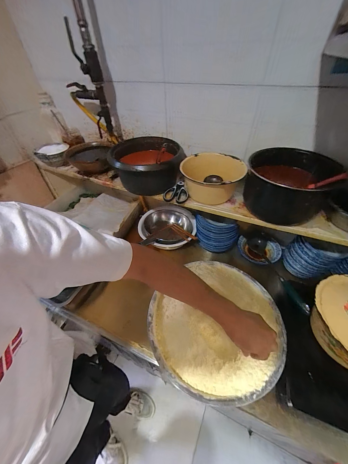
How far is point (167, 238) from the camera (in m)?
0.79
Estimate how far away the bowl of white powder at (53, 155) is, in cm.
81.5
